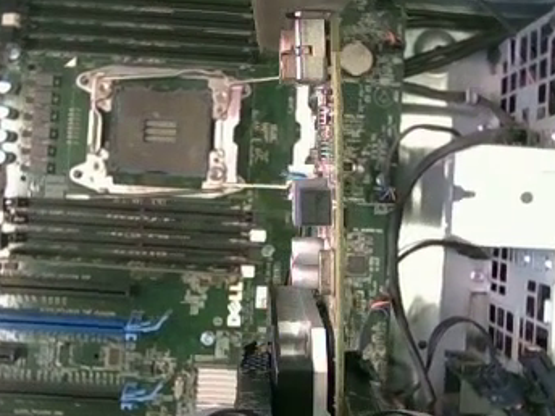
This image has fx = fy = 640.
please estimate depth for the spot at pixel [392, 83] 15.0 in
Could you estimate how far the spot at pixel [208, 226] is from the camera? 14.8 in
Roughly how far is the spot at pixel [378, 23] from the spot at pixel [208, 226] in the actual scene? 6.3 in
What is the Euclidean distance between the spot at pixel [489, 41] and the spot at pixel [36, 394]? 13.7 in
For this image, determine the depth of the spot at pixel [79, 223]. 14.7 in
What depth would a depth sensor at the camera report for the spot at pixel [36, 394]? 14.8 in
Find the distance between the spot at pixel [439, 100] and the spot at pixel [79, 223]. 9.1 in
